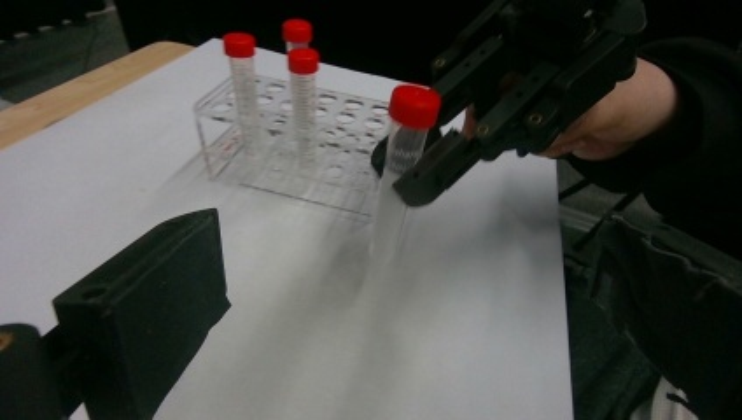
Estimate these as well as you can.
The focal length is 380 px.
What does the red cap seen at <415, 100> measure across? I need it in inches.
0.8 inches
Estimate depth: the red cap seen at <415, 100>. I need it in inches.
6.1 inches
